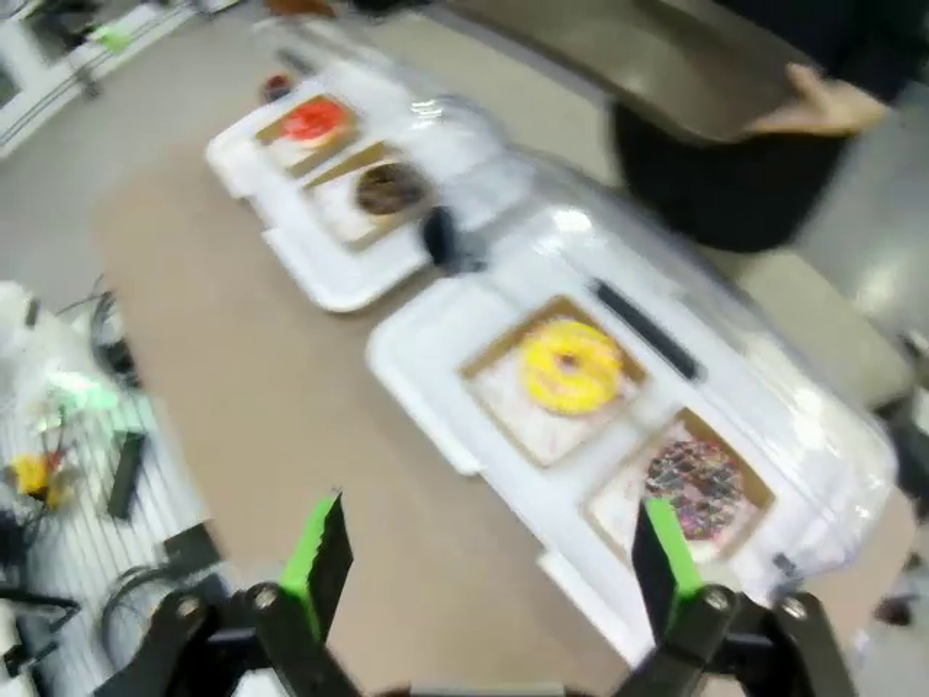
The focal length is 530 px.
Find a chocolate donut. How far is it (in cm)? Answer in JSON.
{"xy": [392, 188], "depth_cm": 62.7}
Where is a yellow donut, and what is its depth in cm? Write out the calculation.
Location: (572, 363)
Endpoints: (523, 366), (620, 366)
Span in the image = 620 - 523 = 97 px
True span ≈ 9.4 cm
Depth = focal length · true span / span in the image = 530 · 9.4 / 97 = 51.4 cm
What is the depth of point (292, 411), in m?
0.54
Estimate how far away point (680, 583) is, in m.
0.10
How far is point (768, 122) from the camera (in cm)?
41.0
